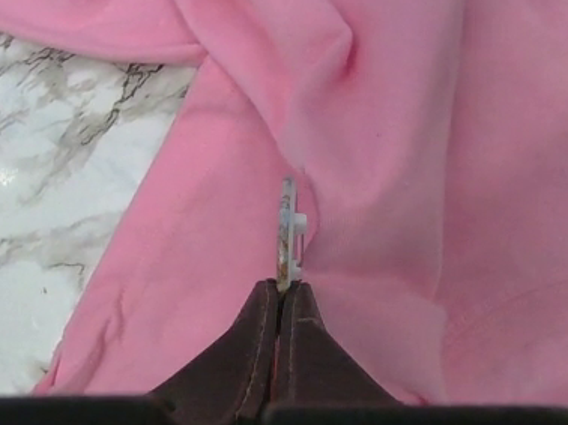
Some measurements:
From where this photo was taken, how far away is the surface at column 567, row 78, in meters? Approximately 0.227 m.
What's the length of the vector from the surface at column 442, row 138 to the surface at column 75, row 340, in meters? It comes to 0.167 m.
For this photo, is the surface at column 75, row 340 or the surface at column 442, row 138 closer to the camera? It's the surface at column 442, row 138.
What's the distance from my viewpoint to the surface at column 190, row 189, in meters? 0.243 m, roughly.
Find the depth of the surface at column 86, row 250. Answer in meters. The depth is 0.249 m.
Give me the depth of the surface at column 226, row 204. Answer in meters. The depth is 0.241 m.
